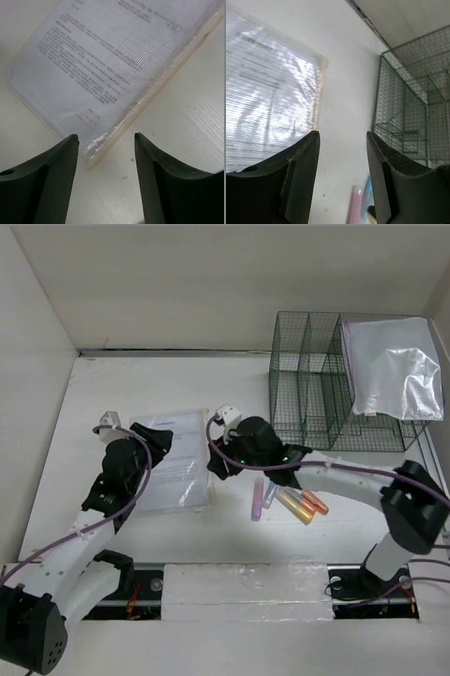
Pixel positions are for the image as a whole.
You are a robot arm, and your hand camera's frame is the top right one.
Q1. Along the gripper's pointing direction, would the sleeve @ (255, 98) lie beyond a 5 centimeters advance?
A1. yes

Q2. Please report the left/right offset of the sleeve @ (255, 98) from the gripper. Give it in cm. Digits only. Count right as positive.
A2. -13.5

